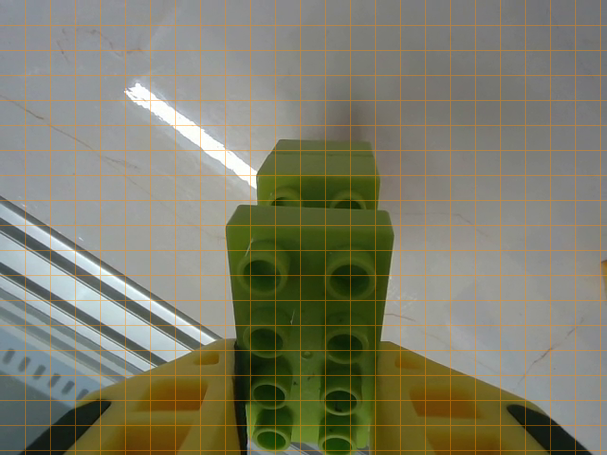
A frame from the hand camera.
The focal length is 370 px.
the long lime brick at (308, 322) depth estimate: 8.0 centimeters.
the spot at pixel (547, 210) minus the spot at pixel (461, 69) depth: 2.3 centimeters.
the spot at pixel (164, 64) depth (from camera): 15.8 centimeters.
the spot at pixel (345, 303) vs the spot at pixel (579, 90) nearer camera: The spot at pixel (345, 303).
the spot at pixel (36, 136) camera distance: 17.7 centimeters.
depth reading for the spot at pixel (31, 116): 17.3 centimeters.
